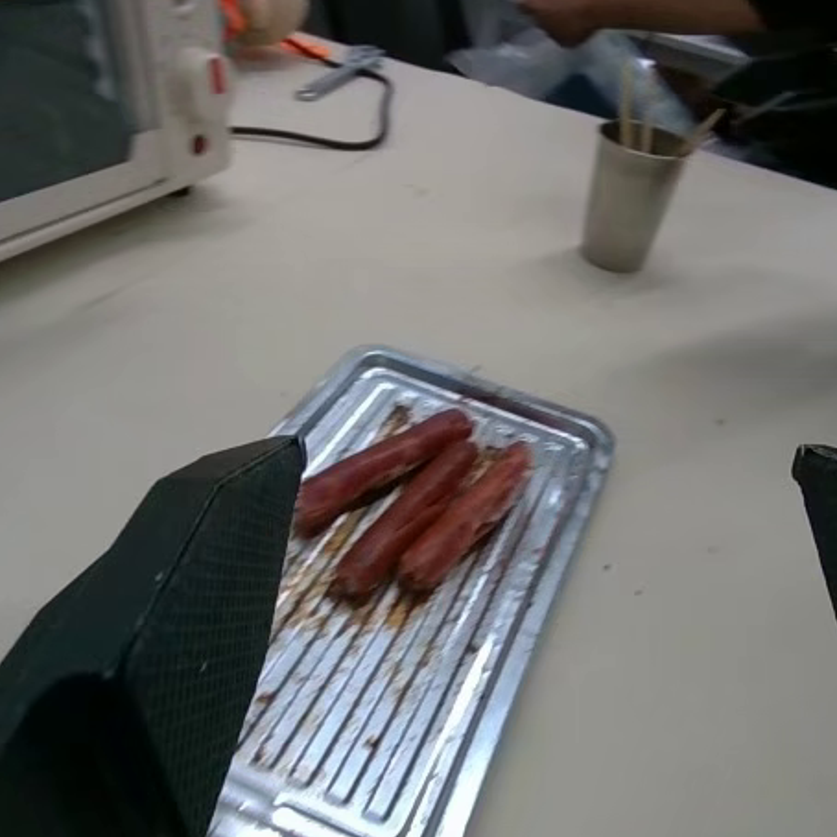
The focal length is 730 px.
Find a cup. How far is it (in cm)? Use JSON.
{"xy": [635, 179], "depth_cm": 44.4}
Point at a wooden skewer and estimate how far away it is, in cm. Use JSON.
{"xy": [688, 150], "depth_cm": 43.8}
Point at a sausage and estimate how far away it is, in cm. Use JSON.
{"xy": [367, 565], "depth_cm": 25.6}
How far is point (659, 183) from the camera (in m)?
0.446
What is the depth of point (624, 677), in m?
0.255
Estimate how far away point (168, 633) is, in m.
0.062
